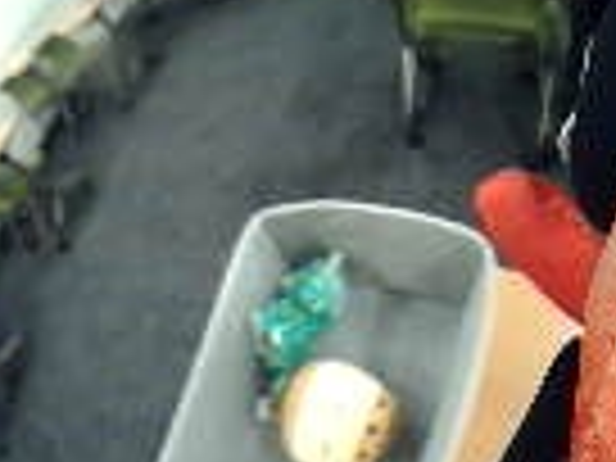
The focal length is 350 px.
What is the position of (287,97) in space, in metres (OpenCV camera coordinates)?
(-0.072, -0.685, 1.831)

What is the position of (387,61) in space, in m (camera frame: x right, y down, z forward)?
(0.443, -0.852, 1.803)

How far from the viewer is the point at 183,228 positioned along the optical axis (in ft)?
5.119

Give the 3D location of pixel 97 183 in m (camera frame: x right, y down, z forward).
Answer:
(-1.243, -0.346, 1.907)

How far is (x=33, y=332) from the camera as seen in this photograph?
1467 millimetres

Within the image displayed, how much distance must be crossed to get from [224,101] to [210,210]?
0.739 m

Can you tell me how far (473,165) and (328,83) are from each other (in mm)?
806

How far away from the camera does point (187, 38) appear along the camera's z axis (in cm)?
247.6

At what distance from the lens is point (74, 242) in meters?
1.714

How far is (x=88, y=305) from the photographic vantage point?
1476 millimetres

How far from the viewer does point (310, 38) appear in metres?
2.053

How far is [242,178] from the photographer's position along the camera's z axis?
5.327 ft

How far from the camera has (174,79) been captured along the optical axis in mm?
2231

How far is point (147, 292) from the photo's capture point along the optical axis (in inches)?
56.61

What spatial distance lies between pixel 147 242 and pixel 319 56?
136.6 cm

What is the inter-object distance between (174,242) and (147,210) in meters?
0.299

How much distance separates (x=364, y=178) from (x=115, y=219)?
1261 millimetres

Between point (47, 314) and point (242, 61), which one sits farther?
point (242, 61)

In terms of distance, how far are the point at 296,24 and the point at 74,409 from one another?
8.353 ft
